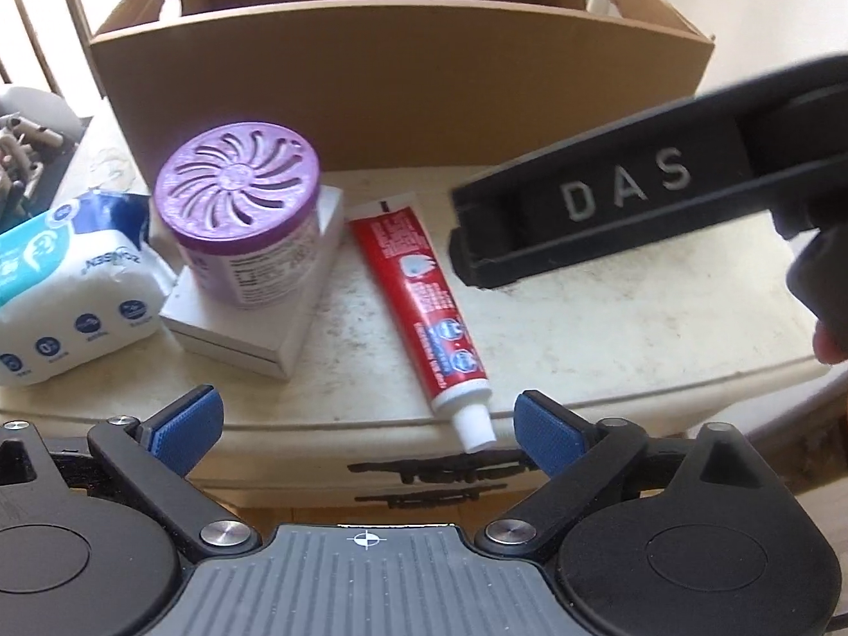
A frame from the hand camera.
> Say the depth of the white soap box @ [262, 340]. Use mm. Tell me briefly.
The camera is separated from the white soap box @ [262, 340] by 193mm.
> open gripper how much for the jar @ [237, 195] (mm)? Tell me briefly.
The real-world width of the jar @ [237, 195] is close to 58mm.
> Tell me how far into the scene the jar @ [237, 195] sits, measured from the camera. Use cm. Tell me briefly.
The jar @ [237, 195] sits 17.1cm from the camera.
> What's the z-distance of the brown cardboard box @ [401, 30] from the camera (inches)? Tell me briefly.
Along the camera's viewing axis, the brown cardboard box @ [401, 30] is 8.3in out.
